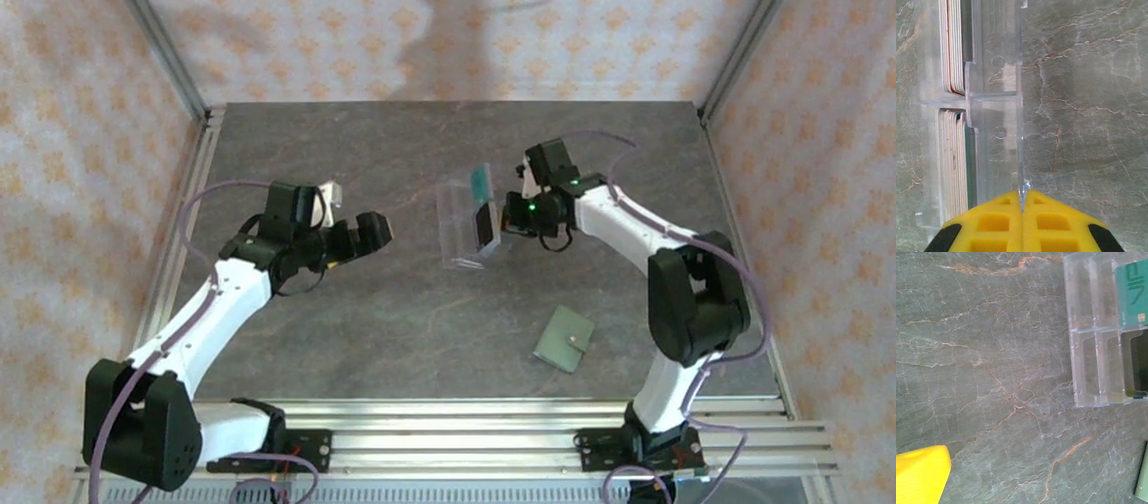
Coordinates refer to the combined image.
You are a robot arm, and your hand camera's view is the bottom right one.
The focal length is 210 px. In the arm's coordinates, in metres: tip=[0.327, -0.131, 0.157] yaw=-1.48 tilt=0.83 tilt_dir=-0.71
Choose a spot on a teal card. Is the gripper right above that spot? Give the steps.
Teal card: at (1141, 291)
Going straight down, the gripper lands at: (962, 424)
Offset right in the image ≈ 0.215 m
Offset up in the image ≈ 0.172 m
Image right, in the arm's axes = (cos(yaw), sin(yaw)) = (cos(-1.48), sin(-1.48)) = (0.091, -0.996)
Image up, in the arm's axes = (-sin(yaw), cos(yaw)) = (0.996, 0.091)
Move = offset right × image right + offset up × image up = 0.215 × (0.091, -0.996) + 0.172 × (0.996, 0.091) = (0.191, -0.198) m
Goal = tip + move = (0.327, -0.131) + (0.191, -0.198) = (0.518, -0.329) m
Length of the move = √(0.191² + (-0.198)²) = 0.275 m
Lined up (within 0.02 m)? 0.275 ≥ 0.02, so no
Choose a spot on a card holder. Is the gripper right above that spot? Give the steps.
Card holder: at (1146, 477)
Going straight down, the gripper lands at: (962, 424)
Offset right in the image ≈ 0.321 m
Offset up in the image ≈ -0.125 m
Image right, in the arm's axes = (cos(yaw), sin(yaw)) = (cos(-1.48), sin(-1.48)) = (0.091, -0.996)
Image up, in the arm's axes = (-sin(yaw), cos(yaw)) = (0.996, 0.091)
Move = offset right × image right + offset up × image up = 0.321 × (0.091, -0.996) + (-0.125) × (0.996, 0.091) = (-0.095, -0.331) m
Goal = tip + move = (0.327, -0.131) + (-0.095, -0.331) = (0.232, -0.462) m
Length of the move = √((-0.095)² + (-0.331)²) = 0.344 m
Lined up (within 0.02 m)? 0.344 ≥ 0.02, so no
